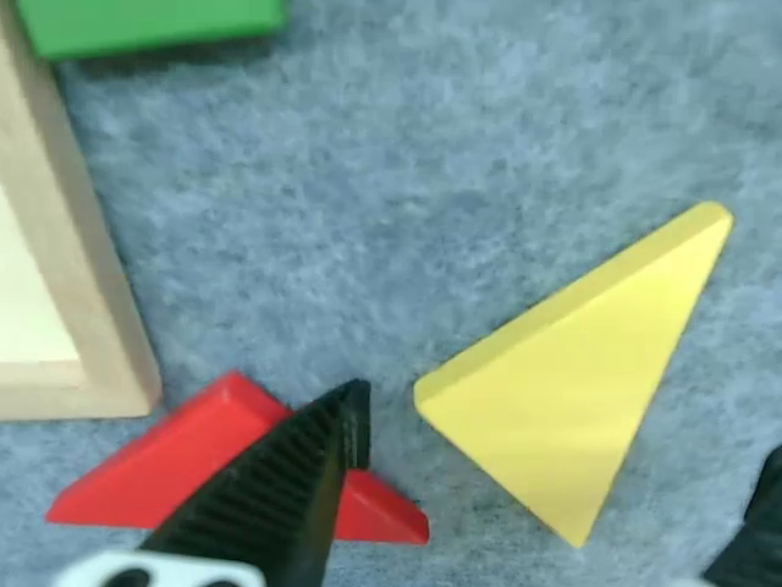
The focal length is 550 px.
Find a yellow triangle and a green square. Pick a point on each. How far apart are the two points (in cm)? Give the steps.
Yellow triangle: at (585, 380), depth ≈ 10.8 cm
Green square: at (147, 23), depth ≈ 7.4 cm
Gap across the image ≈ 8.7 cm
Depth gap = 10.8 - 7.4 = 3.4 cm
Distance = √(gap across the image² + depth gap²) = √(8.7² + 3.4²) = 9.3 cm
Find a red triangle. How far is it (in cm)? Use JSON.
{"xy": [160, 477], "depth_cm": 12.2}
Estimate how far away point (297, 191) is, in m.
0.095
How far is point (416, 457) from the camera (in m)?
0.132
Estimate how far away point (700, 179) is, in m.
0.095
